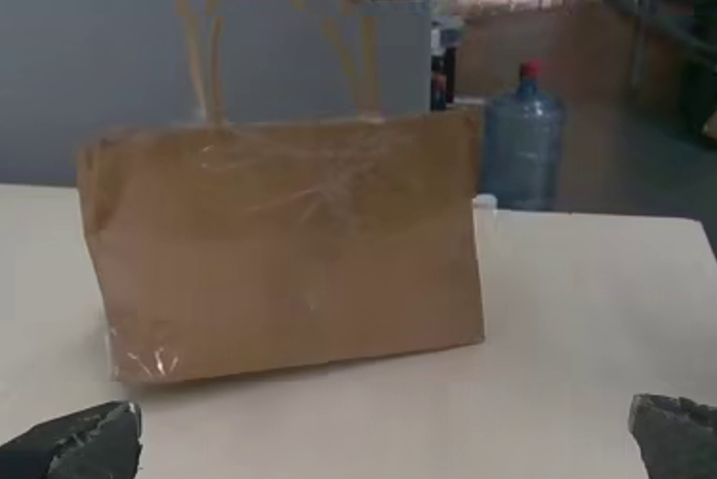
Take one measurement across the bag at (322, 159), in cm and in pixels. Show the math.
Real size ~ 21.5 cm
Edges: (79, 190), (477, 141)
Size in the image = sqrt((477 - 79)**2 + (190 - 141)**2) = 401 px
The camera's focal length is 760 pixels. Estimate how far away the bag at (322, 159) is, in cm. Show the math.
Distance = focal length * real size / size in the image = 760 * 21.5 / 401 = 40.7 cm
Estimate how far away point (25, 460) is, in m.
0.075
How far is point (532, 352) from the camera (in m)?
0.432
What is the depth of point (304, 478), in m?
0.349
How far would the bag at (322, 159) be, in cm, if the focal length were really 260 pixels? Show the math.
Distance = focal length * real size / size in the image = 260 * 21.5 / 401 = 13.9 cm
